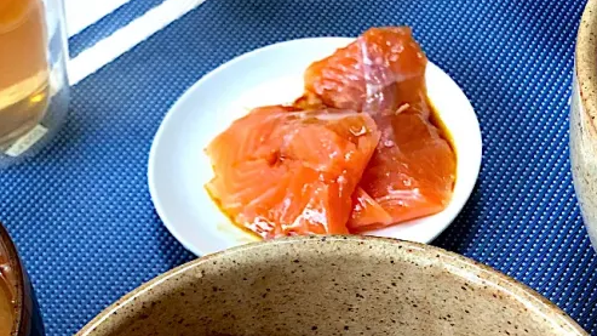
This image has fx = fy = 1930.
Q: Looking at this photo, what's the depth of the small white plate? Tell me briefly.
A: 570 millimeters or so.
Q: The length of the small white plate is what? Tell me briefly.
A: around 94 millimeters
